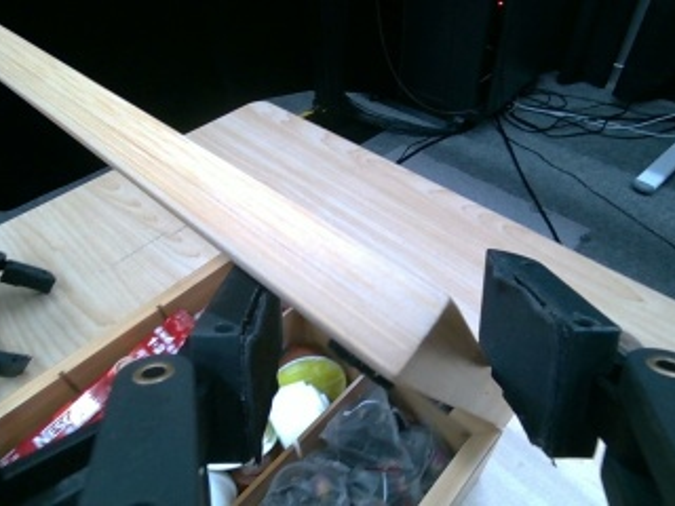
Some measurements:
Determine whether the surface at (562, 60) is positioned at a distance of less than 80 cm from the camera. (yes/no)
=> No
